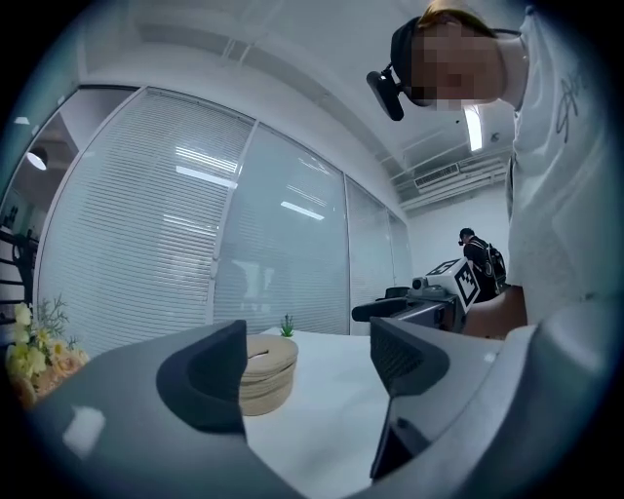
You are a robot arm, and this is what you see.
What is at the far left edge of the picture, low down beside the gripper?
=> It is a bunch of yellow, white and peach flowers.
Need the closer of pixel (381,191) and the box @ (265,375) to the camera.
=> The box @ (265,375), it seems.
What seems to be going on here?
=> A person wearing a head-mounted device seems to be using hand-held grippers at a white table, perhaps to handle the tan round object on it.
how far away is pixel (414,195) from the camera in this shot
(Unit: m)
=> 2.77 m or so.
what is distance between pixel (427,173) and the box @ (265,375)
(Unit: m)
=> ~3.32 m
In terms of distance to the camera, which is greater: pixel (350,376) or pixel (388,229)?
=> Pixel (388,229) is the more distant one.
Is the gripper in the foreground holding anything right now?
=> No, its jaws are open and nothing is held between them.
